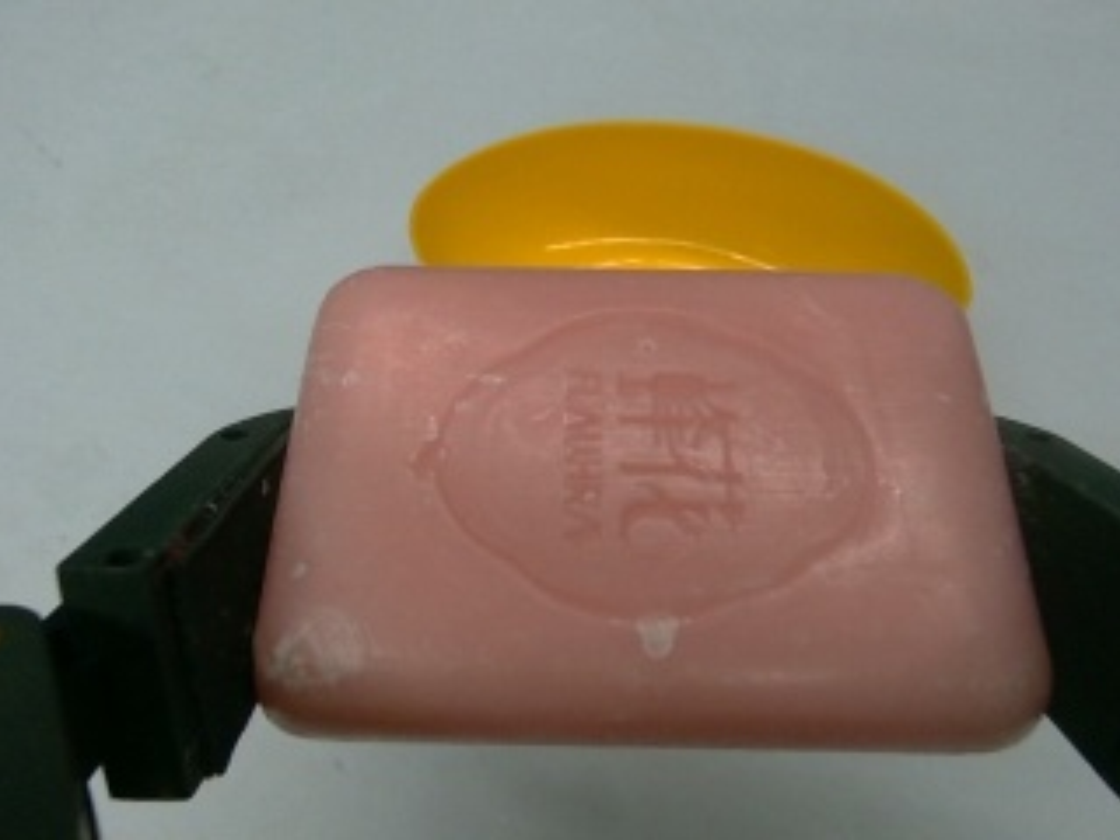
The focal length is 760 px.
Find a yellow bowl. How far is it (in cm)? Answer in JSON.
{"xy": [687, 197], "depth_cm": 20.1}
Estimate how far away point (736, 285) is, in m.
0.085
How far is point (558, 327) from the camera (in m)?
0.083
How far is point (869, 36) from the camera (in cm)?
28.7
